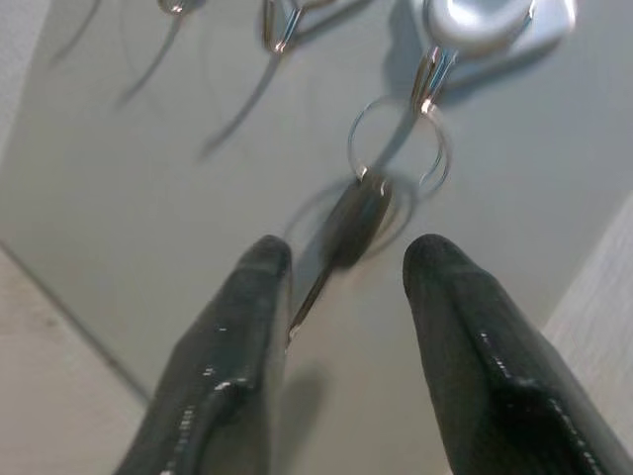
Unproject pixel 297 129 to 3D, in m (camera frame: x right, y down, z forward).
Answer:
(-0.008, -0.040, 0.156)

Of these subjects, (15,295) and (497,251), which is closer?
(497,251)

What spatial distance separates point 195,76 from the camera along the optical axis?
180mm

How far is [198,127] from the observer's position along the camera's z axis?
17.8cm

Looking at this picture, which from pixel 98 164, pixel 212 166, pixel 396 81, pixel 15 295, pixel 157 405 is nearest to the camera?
pixel 157 405

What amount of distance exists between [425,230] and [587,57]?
0.216 feet

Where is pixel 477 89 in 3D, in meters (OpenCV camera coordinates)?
(0.050, -0.045, 0.125)

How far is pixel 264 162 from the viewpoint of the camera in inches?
6.38

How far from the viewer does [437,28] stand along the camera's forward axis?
127mm

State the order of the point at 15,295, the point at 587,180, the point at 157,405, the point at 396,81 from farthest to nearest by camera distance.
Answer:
the point at 15,295, the point at 396,81, the point at 587,180, the point at 157,405

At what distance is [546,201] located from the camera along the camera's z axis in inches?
4.64

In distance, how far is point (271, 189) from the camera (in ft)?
0.526

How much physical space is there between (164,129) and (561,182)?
6.43 inches

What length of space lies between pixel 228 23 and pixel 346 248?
11.1cm

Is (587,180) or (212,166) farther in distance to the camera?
(212,166)

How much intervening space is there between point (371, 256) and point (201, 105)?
10.3 cm

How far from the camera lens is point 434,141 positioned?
132mm

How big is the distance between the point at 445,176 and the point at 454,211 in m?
0.012

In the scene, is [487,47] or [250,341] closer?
[250,341]

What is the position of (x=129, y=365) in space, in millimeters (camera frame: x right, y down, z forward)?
(-94, 66, 199)

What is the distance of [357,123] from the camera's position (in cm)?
14.4

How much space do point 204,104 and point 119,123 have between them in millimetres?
56

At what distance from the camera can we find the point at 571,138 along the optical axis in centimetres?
11.4
